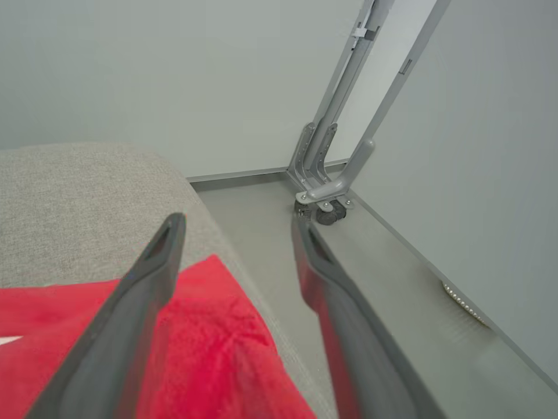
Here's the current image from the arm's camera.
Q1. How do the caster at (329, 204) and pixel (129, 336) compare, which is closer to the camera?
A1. pixel (129, 336)

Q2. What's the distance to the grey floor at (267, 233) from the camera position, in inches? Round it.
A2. The depth is 28 inches.

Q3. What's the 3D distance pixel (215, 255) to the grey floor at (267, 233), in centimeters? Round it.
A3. Best guess: 47 centimeters.

